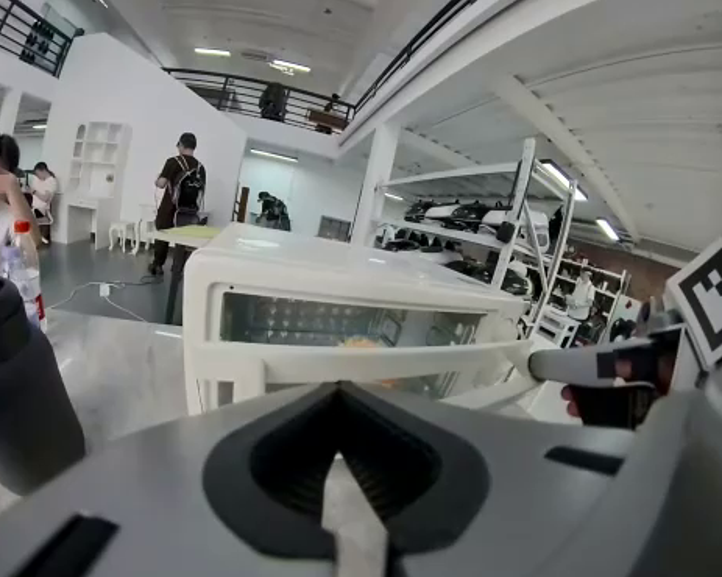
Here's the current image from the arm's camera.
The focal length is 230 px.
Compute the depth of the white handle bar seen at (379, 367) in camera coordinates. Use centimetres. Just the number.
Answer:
15.3
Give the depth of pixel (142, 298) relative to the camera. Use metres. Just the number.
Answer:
1.541
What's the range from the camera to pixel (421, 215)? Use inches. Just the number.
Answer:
73.6
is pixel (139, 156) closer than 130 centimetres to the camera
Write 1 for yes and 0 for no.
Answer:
0
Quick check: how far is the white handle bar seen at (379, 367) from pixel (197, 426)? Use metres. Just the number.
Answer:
0.113
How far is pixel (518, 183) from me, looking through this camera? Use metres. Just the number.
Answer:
1.013
